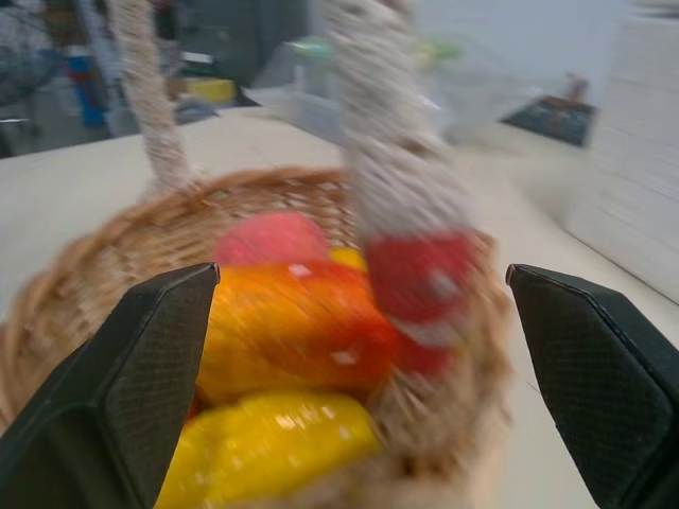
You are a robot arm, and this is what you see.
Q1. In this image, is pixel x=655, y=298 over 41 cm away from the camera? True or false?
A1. False.

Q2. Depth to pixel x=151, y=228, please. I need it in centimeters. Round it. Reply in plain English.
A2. The camera is separated from pixel x=151, y=228 by 22 cm.

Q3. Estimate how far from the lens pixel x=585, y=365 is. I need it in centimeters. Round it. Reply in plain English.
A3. Pixel x=585, y=365 lies at roughly 7 cm from the camera.

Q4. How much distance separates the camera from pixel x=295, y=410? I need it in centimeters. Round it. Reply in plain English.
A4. The estimated depth of pixel x=295, y=410 from the camera is 15 cm.

